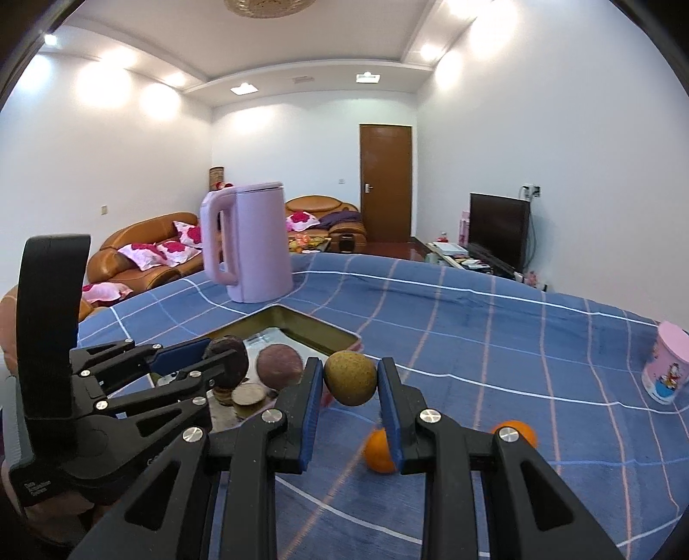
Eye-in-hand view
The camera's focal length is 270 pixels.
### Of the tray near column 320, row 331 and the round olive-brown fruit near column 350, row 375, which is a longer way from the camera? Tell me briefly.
the tray

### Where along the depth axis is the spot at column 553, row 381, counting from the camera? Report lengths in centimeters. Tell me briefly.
Around 23.6 centimetres.

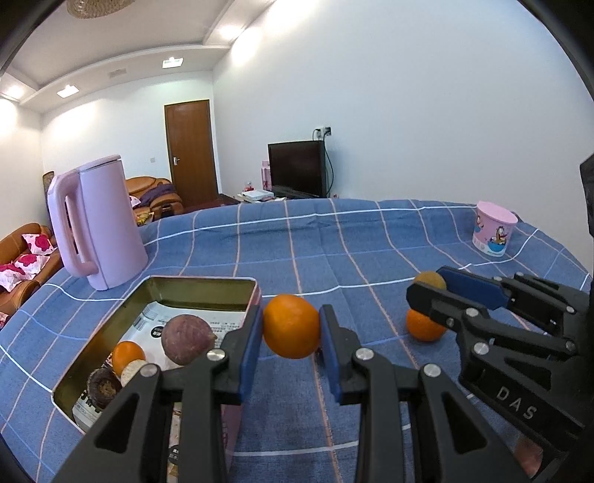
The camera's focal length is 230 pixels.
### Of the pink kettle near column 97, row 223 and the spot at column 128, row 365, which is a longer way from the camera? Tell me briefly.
the pink kettle near column 97, row 223

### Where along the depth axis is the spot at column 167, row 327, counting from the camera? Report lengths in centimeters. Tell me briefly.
Around 16.3 centimetres.

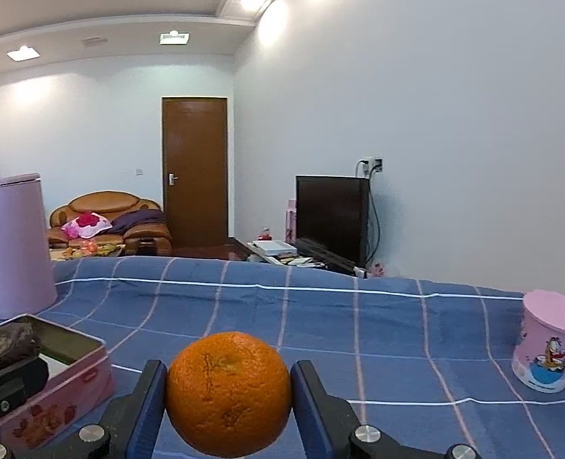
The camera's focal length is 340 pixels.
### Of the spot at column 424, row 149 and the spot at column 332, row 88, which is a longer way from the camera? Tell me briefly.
the spot at column 332, row 88

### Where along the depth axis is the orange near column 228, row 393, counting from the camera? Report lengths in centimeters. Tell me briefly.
Around 9.3 centimetres.

